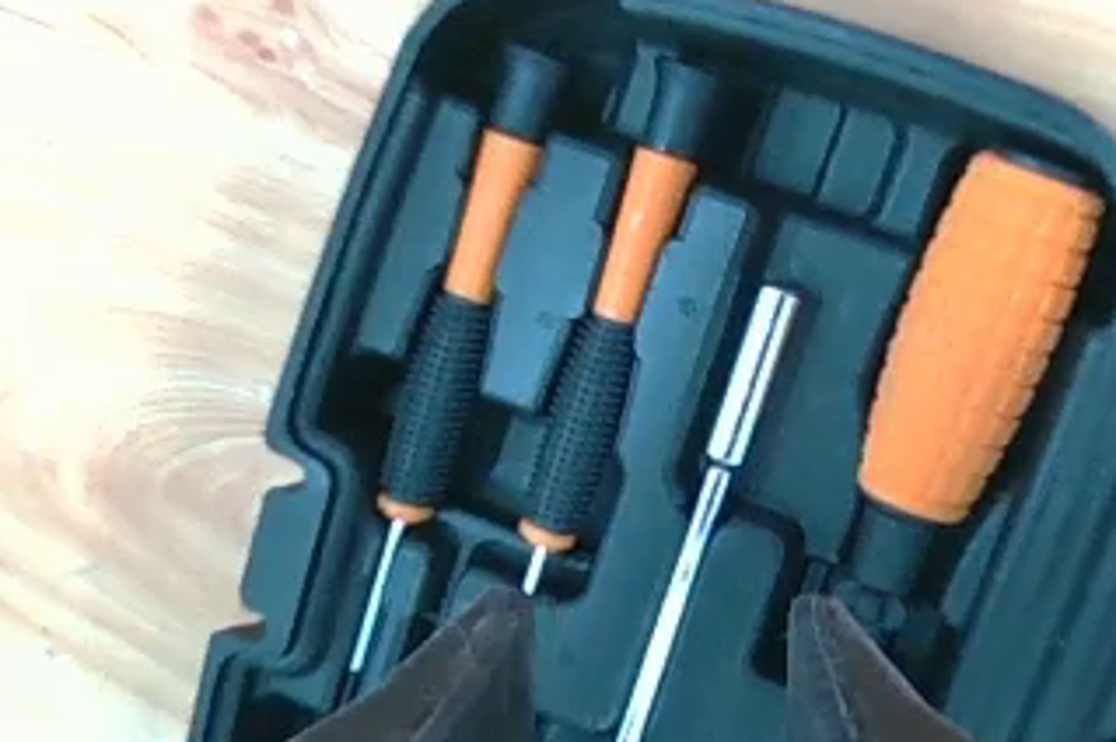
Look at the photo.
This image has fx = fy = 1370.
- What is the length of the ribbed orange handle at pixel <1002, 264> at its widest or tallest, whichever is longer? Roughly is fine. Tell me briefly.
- Looks like 61 mm.
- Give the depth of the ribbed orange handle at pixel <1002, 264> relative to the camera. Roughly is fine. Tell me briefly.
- About 224 mm.
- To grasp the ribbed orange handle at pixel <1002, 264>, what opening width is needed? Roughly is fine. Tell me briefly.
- It's about 26 mm across.
